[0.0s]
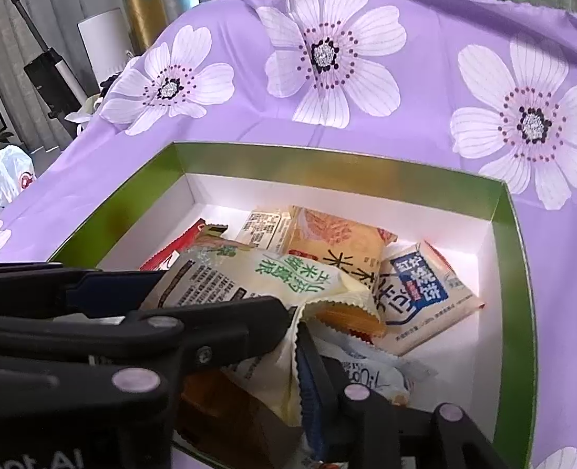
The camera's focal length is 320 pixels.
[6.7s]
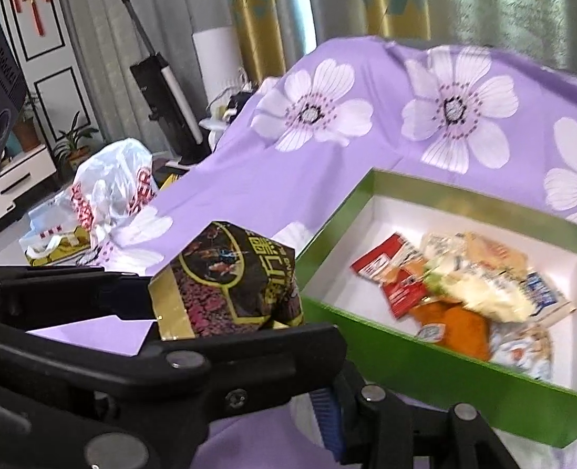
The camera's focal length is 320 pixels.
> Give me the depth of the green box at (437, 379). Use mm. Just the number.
176
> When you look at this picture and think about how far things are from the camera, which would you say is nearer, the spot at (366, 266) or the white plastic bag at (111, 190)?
spot at (366, 266)
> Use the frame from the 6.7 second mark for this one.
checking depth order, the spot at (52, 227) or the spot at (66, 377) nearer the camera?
spot at (66, 377)
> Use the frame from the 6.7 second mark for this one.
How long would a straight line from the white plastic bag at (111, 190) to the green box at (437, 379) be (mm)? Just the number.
779
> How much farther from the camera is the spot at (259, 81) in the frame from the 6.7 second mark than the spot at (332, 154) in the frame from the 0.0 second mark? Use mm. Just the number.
937
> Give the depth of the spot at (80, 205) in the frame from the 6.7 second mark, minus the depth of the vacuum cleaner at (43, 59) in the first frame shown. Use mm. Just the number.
-138
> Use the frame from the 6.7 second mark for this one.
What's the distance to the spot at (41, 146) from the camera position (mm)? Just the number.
1524
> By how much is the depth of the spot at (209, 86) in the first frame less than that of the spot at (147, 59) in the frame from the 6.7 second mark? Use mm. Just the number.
563
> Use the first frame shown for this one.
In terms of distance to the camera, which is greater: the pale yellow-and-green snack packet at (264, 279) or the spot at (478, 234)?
spot at (478, 234)
